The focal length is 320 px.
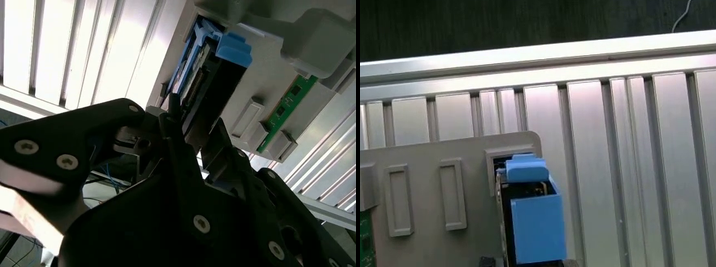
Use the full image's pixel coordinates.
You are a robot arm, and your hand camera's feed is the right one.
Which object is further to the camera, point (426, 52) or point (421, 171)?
point (426, 52)

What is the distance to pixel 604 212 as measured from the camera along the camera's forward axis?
0.969 ft

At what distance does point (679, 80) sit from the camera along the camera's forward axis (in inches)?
12.16

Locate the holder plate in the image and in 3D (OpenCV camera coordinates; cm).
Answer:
[417,260], at (-10.4, 10.9, 26.7)

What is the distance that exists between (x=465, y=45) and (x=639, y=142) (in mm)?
935

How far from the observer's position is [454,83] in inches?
11.21

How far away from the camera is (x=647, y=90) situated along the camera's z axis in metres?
0.31

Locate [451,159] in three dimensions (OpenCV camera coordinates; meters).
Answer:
(-0.074, 0.022, 0.268)

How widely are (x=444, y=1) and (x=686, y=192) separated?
106.3cm

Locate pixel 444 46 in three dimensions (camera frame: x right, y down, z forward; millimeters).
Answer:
(-329, -305, 1099)

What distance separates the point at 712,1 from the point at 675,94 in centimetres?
116.0

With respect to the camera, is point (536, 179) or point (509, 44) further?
point (509, 44)

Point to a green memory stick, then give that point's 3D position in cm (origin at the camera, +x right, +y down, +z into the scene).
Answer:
[361,244], at (-14.2, 8.9, 24.5)

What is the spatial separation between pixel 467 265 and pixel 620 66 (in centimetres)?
22.4

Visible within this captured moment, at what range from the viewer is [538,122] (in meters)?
0.29

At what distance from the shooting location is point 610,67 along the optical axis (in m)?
0.30

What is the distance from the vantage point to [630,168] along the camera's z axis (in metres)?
0.30

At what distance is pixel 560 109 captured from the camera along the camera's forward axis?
297 mm

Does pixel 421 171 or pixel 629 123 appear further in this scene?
pixel 629 123
